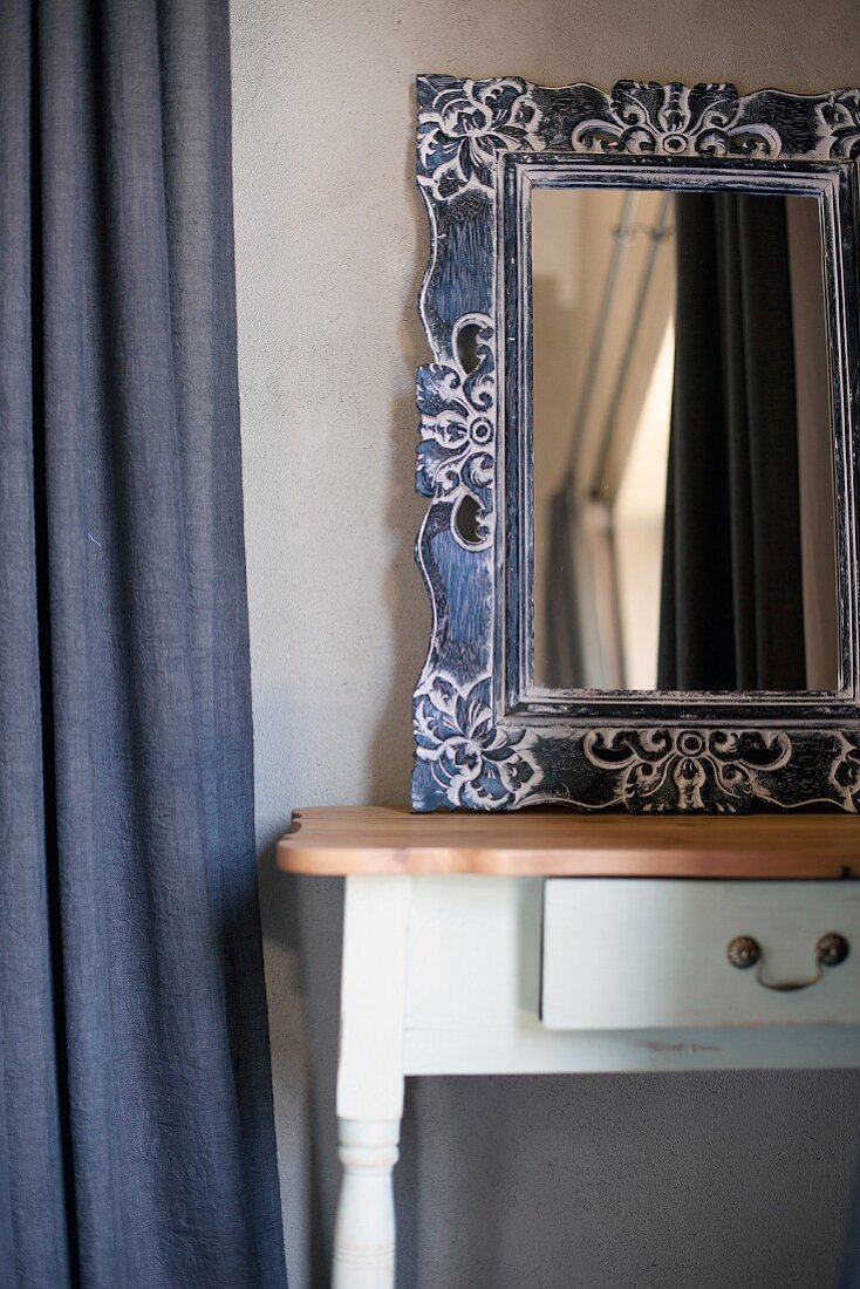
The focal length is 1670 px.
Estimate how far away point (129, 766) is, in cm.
143.1
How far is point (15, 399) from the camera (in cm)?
137.0
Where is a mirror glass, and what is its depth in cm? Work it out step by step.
Position in the image: (682, 442)
Endpoints: (670, 191), (694, 690)
Apparent size = sqrt((694 - 670)^2 + (690 - 191)^2) = 500 px
Real size ≈ 45.2 cm
Distance from the camera = focal length * real size / apparent size = 1670 * 45.2 / 500 = 151.0 cm
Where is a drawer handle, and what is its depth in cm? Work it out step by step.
Position in the image: (753, 957)
Endpoints: (729, 961), (847, 955)
Apparent size = sqrt((847 - 729)^2 + (961 - 955)^2) = 118 px
Real size ≈ 8.8 cm
Distance from the camera = focal length * real size / apparent size = 1670 * 8.8 / 118 = 124.5 cm
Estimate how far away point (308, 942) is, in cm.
154.7
